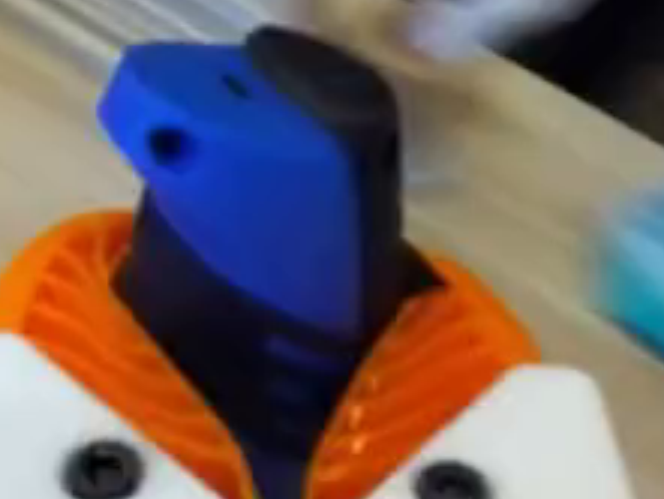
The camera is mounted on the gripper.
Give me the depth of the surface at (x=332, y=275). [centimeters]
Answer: Approximately 15.9 centimeters.
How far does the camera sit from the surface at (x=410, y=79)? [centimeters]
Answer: Close to 46.6 centimeters.
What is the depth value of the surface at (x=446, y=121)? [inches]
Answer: Close to 19.4 inches.
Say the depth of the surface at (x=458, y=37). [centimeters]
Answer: 48.1 centimeters or so.
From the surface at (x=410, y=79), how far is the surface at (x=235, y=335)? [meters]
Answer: Close to 0.319 meters.
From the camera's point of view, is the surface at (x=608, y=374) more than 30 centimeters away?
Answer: Yes.
